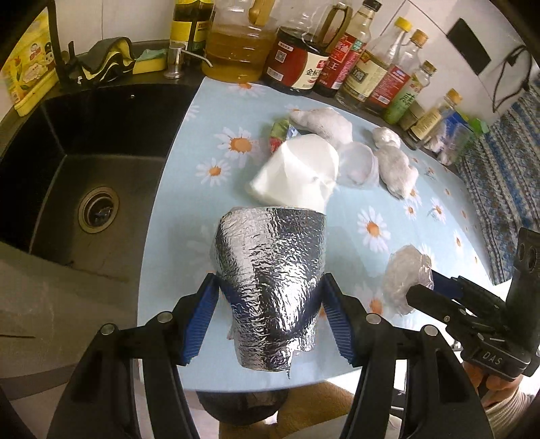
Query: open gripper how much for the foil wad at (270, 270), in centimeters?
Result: approximately 5.1 cm
